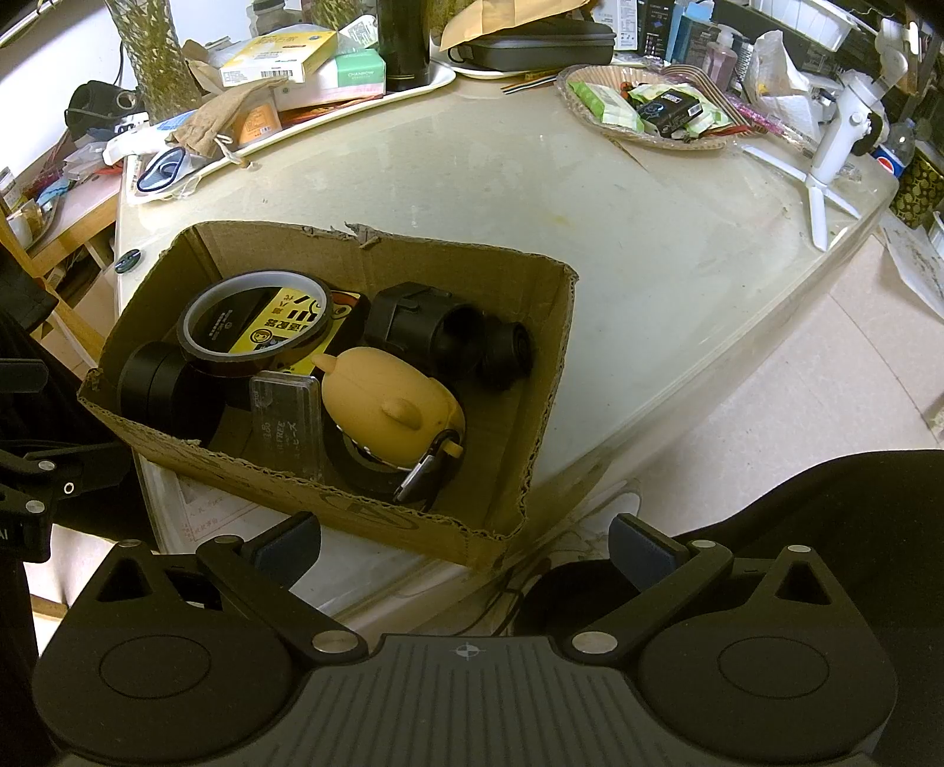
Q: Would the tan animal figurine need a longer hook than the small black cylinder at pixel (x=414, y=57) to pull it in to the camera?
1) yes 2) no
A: 2)
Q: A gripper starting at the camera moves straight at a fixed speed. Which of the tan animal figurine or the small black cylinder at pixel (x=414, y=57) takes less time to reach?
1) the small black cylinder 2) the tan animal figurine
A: 2)
